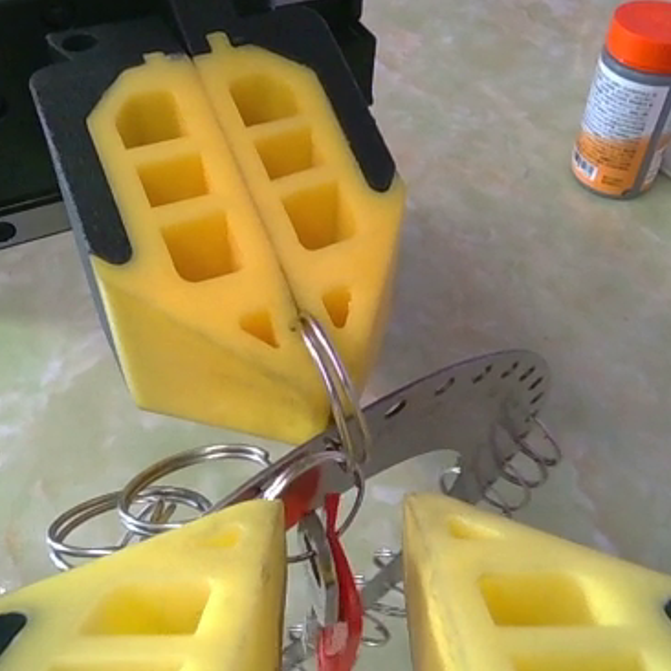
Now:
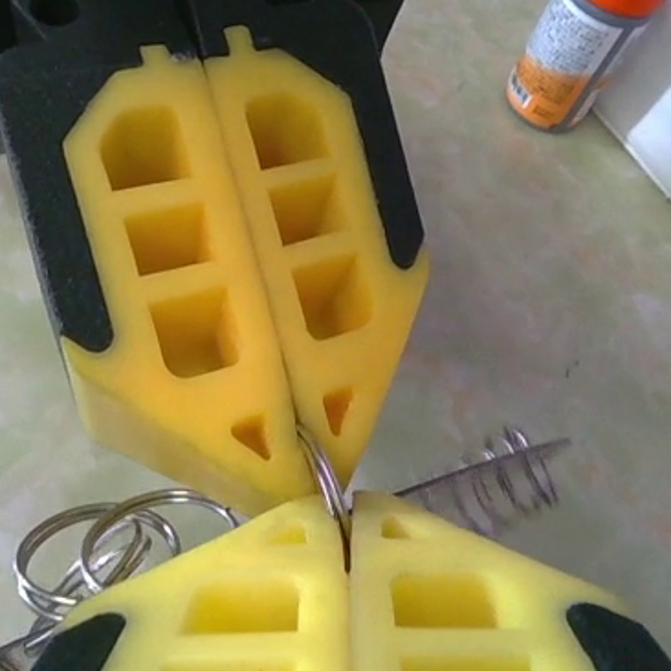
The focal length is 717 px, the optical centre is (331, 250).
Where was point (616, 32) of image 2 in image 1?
[664, 90]
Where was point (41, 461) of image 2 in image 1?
hidden
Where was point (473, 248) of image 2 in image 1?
[569, 318]
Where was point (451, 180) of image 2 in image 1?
[535, 259]
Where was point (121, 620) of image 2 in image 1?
on the gripper
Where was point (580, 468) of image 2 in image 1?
out of view
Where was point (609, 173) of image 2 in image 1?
out of view
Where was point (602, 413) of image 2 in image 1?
out of view
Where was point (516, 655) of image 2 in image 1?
on the gripper
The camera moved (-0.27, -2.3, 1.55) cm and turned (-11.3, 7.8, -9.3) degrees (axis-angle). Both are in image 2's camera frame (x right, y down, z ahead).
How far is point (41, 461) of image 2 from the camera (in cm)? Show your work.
Match in image 1: hidden, so can't triangulate
Depth by eye ≈ 28.0 cm
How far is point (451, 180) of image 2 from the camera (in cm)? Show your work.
Match in image 1: (535, 259)
Lens distortion: small
Corrected for the turn = (535, 259) rotated by (11.3, -7.8, 9.3) degrees = (442, 143)
Parallax in y = 143 - 180 = -37 px
Pixels from centre = 143 - 250 = -107 px
Depth = (focal length · move down - pixels from centre · move ahead) / parallax = (717 · (-2.3) - (-107) · 1.55) / (-37) = (-1649.1 - (-165.85)) / (-37) = -1483.25 / (-37) = 40.1 cm
